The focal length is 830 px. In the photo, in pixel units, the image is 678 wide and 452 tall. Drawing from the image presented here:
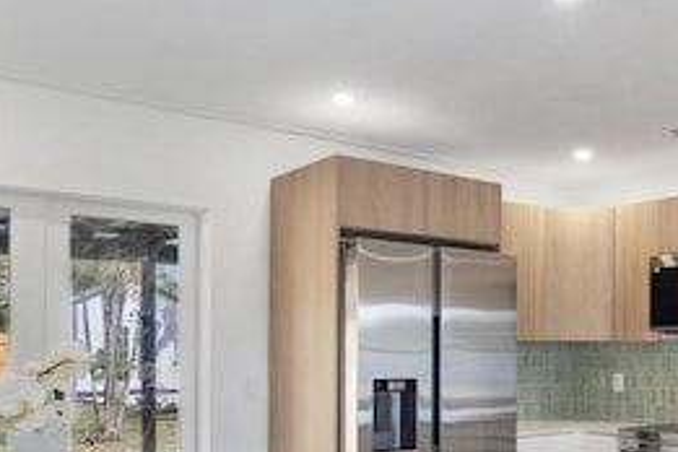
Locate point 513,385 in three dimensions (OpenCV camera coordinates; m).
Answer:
(0.86, 0.79, 3.93)

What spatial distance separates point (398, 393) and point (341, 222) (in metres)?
0.79

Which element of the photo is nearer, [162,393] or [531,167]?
[162,393]

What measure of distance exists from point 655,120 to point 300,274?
183 centimetres

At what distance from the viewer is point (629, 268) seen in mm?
4627

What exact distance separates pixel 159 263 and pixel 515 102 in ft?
5.93

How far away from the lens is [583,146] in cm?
436

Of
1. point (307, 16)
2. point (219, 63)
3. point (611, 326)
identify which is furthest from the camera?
point (611, 326)

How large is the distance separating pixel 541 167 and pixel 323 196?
68.1 inches

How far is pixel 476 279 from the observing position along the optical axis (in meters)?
3.86

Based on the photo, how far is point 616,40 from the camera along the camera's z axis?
289 cm

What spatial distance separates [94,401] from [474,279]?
1.82m

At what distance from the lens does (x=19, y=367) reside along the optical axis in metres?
3.64

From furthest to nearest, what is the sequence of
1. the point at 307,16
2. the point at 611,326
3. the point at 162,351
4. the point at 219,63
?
the point at 611,326 → the point at 162,351 → the point at 219,63 → the point at 307,16

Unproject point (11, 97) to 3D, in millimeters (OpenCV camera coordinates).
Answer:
(-1309, -501, 3631)

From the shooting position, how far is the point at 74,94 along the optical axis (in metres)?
3.77

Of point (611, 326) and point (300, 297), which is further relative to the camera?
point (611, 326)

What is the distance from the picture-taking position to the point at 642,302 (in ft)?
14.9

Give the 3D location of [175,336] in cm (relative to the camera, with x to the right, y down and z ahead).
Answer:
(-76, 54, 401)

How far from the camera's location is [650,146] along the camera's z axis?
171 inches

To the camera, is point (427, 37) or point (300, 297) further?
point (300, 297)

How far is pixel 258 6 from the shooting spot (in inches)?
110

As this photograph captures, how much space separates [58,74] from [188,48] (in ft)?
2.17
